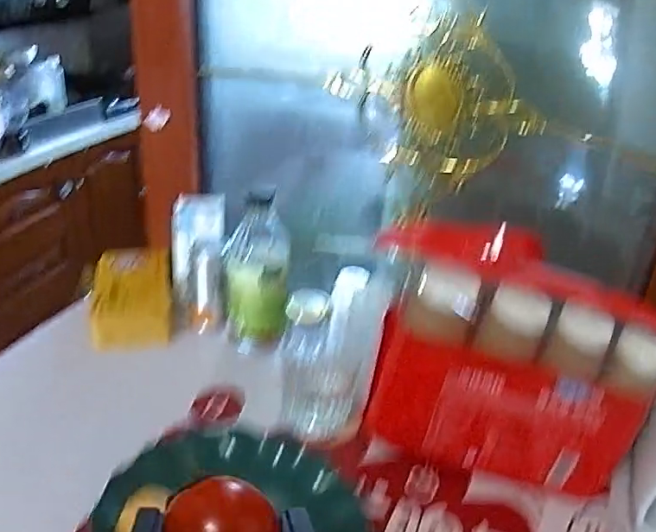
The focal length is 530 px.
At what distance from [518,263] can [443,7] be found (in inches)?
11.57

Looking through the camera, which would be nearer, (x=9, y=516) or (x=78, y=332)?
(x=9, y=516)

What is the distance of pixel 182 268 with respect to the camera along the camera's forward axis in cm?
70.3

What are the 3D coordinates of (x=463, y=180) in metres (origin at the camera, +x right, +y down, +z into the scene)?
(0.159, -0.103, 0.600)

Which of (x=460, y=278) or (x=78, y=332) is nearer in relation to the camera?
(x=460, y=278)

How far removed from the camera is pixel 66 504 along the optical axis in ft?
1.331

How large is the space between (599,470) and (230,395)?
1.356 ft

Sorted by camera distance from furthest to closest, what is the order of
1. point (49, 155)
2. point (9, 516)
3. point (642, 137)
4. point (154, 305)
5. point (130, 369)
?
point (49, 155), point (154, 305), point (130, 369), point (642, 137), point (9, 516)

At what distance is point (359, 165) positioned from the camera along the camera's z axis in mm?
644

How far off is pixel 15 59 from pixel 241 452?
1.631 m

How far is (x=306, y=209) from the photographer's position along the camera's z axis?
690 mm

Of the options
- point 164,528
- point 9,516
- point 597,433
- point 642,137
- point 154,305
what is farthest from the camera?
point 154,305

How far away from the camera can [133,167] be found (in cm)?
182.8

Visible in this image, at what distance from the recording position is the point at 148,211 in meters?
0.749

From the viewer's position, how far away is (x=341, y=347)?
0.600 metres

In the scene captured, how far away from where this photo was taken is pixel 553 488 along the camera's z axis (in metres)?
0.485

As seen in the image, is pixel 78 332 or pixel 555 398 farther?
pixel 78 332

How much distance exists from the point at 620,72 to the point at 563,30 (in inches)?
2.82

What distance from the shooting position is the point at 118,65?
6.068ft

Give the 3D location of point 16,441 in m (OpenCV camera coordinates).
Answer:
(-0.326, 0.176, 0.462)

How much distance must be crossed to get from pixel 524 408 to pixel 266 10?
1.722 ft

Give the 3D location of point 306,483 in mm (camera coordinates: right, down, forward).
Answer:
(-16, 196, 451)

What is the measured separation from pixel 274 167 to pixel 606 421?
491 millimetres
